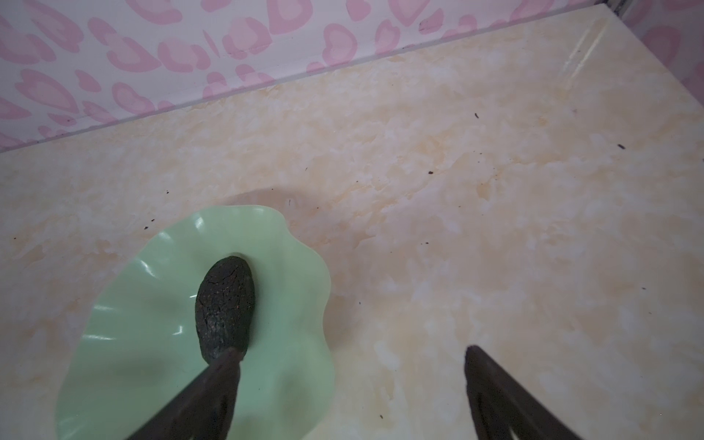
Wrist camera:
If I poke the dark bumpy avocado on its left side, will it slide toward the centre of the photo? yes
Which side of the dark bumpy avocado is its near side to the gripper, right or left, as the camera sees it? right
